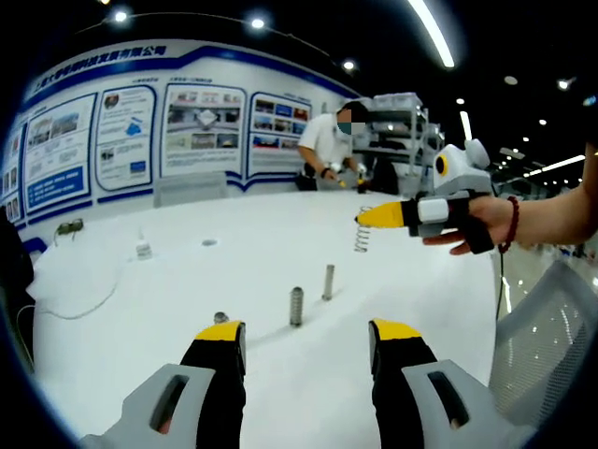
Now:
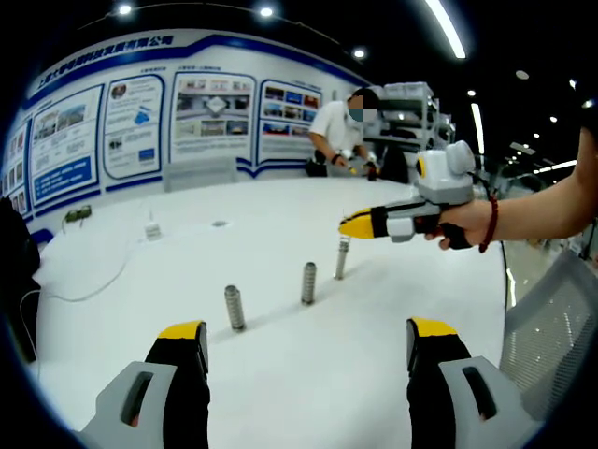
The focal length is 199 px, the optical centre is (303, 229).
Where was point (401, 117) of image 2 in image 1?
[390, 128]
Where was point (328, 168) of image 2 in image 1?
[317, 182]
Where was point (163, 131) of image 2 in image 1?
[155, 143]
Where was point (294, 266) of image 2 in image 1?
[283, 287]
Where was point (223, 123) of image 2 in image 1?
[214, 136]
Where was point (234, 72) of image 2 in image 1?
[225, 84]
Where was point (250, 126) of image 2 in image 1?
[241, 139]
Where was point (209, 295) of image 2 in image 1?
[201, 317]
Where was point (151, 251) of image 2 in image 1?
[143, 270]
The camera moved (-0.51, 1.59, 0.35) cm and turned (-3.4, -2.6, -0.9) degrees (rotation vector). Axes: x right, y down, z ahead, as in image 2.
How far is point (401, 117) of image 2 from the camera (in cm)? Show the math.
In image 1: (390, 128)
Lens distortion: too large to triangulate
Depth by eye: about 312.1 cm
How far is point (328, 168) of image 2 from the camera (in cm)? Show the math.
In image 1: (317, 182)
Lens distortion: small
Corrected for the turn = (317, 182) rotated by (3.4, 2.6, 0.9) degrees = (327, 169)
Parallax in x = 327 - 328 = -1 px, too small to triangulate
Depth by eye: about 154.5 cm
